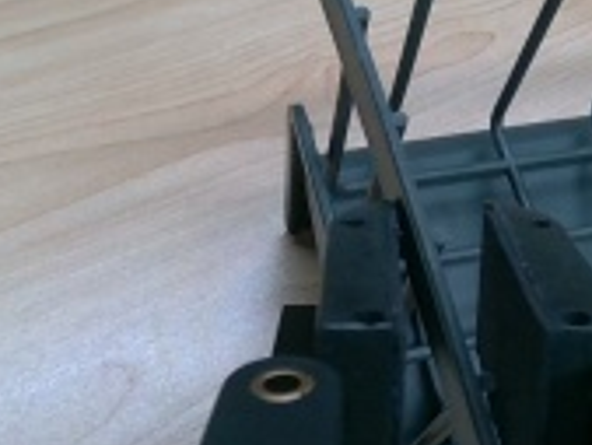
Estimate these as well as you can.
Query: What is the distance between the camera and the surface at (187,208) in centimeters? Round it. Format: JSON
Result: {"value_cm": 21}
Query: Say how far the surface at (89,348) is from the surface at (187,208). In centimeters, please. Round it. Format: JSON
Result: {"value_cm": 5}
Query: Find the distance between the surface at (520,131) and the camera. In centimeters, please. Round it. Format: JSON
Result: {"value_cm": 20}
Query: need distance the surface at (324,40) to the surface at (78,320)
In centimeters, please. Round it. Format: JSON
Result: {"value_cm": 12}
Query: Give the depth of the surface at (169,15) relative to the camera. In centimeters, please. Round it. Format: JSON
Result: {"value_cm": 25}
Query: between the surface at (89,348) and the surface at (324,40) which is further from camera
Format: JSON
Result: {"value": "surface at (324,40)"}
